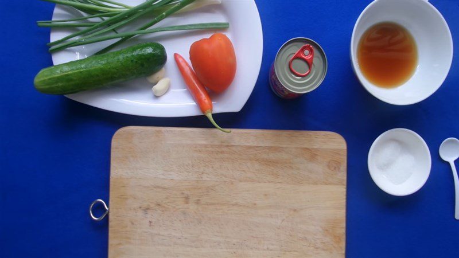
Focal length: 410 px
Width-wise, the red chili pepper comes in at 1.7 cm.
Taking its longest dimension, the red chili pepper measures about 11.6 cm.
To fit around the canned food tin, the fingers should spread 6.1 cm.
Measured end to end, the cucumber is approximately 16.1 cm.
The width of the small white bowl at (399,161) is 7.9 cm.
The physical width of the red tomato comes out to 5.1 cm.
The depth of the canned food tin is 46.8 cm.
